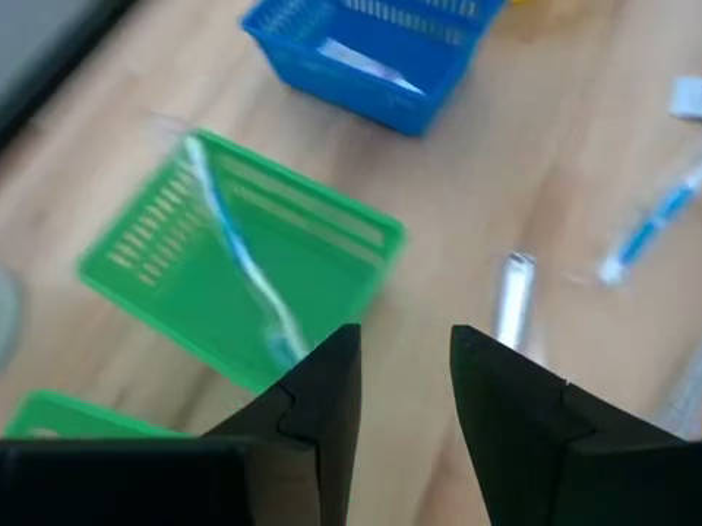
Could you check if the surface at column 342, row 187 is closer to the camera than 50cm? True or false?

true

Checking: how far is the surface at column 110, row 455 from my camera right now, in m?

0.035

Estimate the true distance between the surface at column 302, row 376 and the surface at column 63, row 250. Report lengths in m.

0.321

